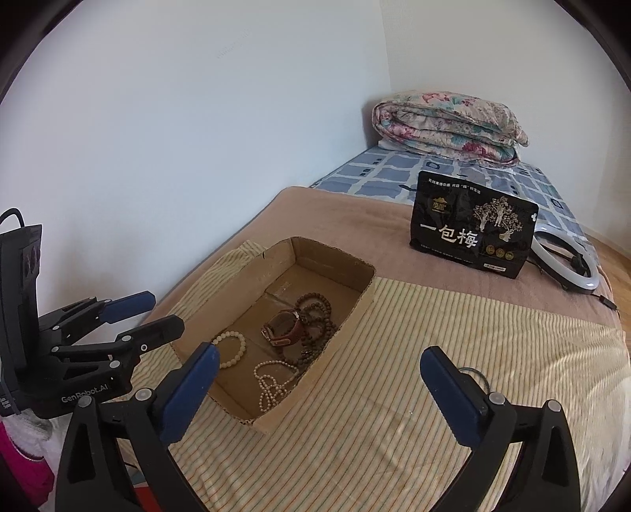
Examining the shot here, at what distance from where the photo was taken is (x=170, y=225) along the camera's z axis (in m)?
0.417

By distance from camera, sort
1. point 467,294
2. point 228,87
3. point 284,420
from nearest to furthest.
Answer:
point 284,420 < point 467,294 < point 228,87

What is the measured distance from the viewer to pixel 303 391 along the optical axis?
256 mm

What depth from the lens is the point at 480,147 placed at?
31.33 inches

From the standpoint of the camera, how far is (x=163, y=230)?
16.04 inches

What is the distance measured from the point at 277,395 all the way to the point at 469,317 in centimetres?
29.4

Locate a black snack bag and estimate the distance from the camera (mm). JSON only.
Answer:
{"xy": [471, 236], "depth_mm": 367}

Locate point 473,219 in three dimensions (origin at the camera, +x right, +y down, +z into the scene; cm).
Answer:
(27.4, -9.5, 35.7)

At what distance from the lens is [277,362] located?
0.977ft

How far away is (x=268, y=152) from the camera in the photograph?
1.915ft

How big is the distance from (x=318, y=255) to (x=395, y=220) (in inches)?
9.47

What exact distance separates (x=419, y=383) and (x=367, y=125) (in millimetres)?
1185

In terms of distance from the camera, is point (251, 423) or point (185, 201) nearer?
point (251, 423)

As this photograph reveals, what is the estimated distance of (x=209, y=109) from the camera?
389mm

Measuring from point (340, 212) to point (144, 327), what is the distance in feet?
1.687

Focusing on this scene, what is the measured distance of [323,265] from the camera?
0.396 m

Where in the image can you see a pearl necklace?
[272,384]

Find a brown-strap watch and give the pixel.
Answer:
[282,329]

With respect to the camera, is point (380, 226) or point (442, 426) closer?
point (442, 426)

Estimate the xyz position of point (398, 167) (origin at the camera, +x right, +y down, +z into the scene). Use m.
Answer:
(0.310, -0.409, 0.834)

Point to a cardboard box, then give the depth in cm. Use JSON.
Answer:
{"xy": [351, 315], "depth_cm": 28.2}

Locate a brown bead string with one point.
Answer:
[316, 305]

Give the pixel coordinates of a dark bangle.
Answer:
(471, 374)
